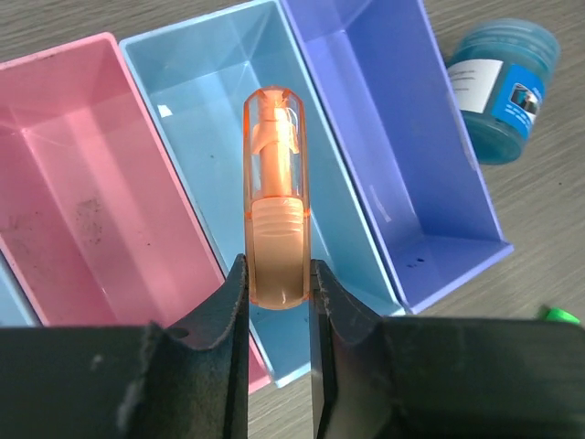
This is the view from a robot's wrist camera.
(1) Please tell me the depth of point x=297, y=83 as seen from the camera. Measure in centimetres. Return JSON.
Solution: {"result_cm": 17.7}
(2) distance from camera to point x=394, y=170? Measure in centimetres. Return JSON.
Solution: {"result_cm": 26.1}
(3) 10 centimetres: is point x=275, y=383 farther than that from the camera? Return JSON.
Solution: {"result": true}
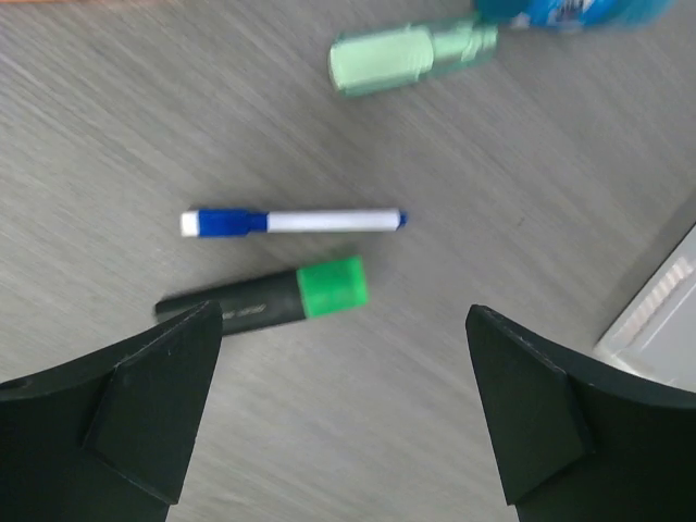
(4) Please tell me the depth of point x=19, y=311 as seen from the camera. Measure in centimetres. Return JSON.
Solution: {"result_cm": 20.5}
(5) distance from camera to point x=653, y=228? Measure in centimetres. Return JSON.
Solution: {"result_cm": 26.0}
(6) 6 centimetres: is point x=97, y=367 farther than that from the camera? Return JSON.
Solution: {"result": true}
